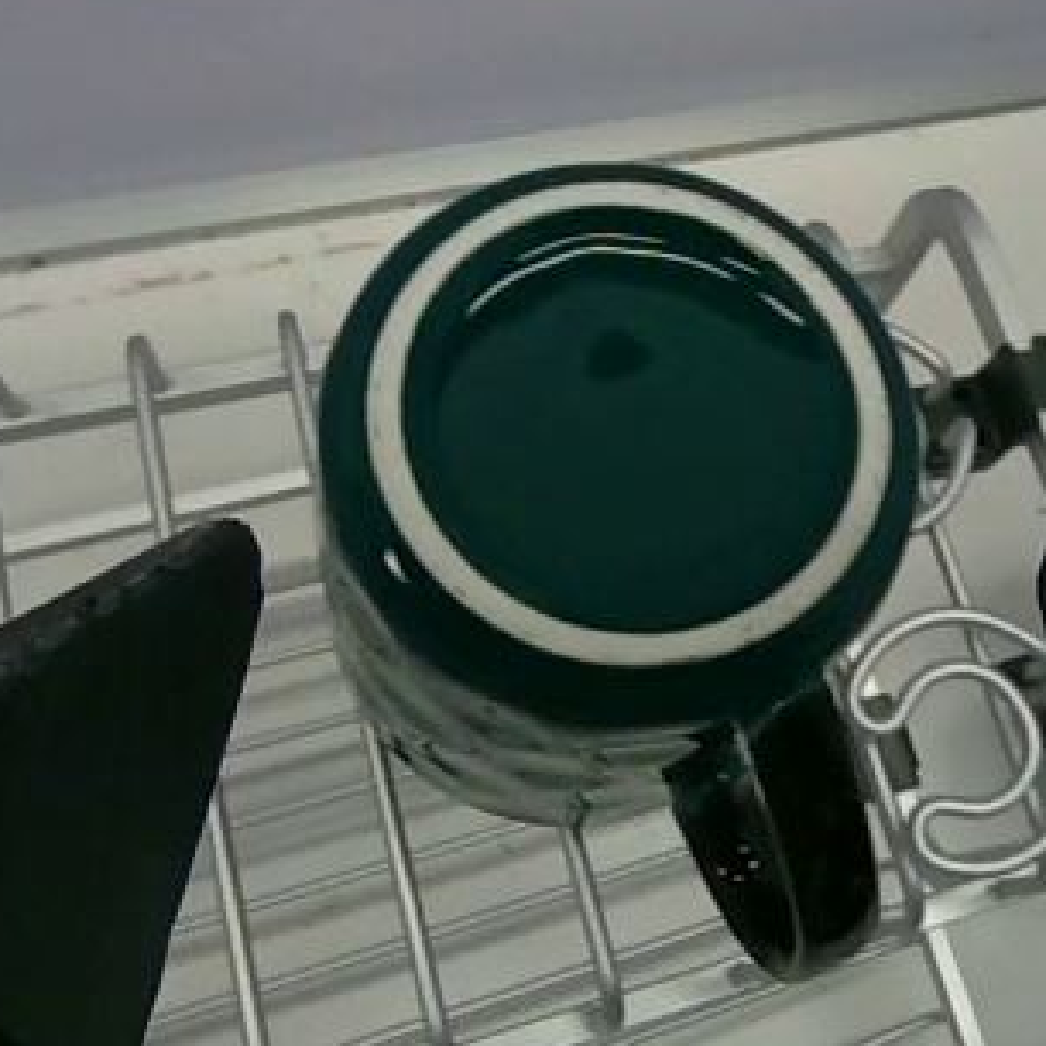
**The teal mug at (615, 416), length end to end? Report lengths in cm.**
10.5 cm

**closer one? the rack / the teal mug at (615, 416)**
The teal mug

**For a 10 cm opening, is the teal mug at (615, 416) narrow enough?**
Yes

